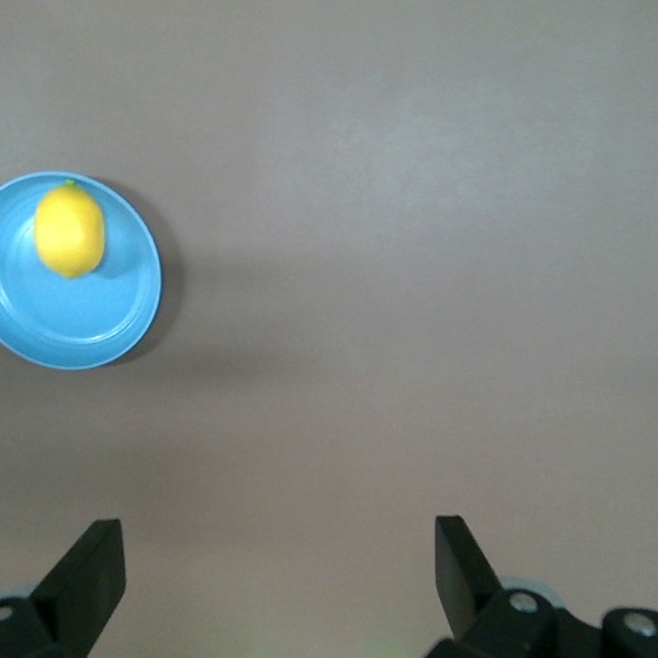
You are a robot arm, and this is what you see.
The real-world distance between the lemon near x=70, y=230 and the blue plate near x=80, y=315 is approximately 10 cm.
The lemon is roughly 7 cm across.
